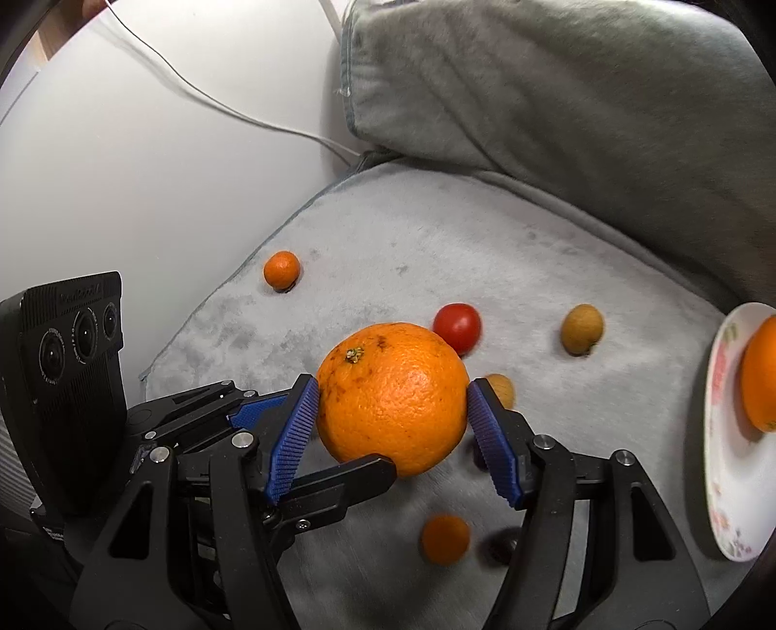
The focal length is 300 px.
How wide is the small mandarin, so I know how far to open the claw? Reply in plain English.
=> Close to 1.5 in.
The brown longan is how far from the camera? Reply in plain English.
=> That's 5.8 in.
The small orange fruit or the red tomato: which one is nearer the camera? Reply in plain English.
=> The small orange fruit is nearer.
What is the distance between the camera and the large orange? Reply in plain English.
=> Close to 4.0 in.
